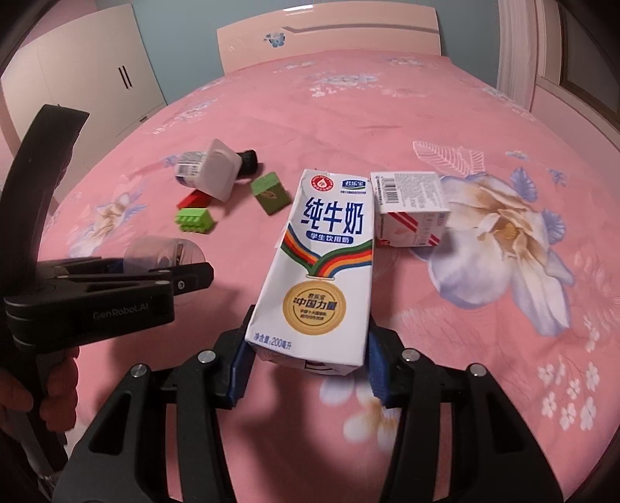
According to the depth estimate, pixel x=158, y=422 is 52 mm from the camera.
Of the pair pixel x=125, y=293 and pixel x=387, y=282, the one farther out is pixel x=387, y=282.
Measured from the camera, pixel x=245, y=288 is 186 mm away.
